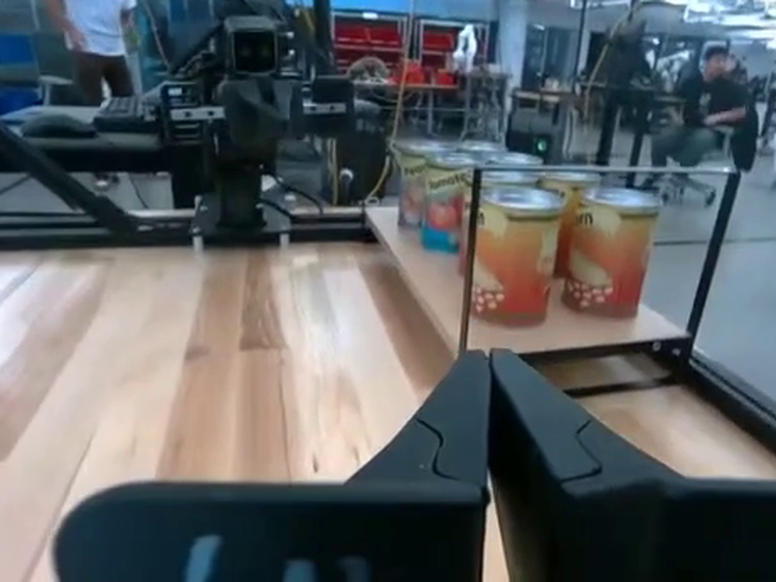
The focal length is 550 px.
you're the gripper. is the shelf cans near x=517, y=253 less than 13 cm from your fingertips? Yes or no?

No.

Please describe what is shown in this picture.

A black gripper is positioned above a wooden tabletop beside a low shelf holding several colorful labeled cans, with robotic equipment and people visible in the background.

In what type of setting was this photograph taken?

A robotics lab or workshop

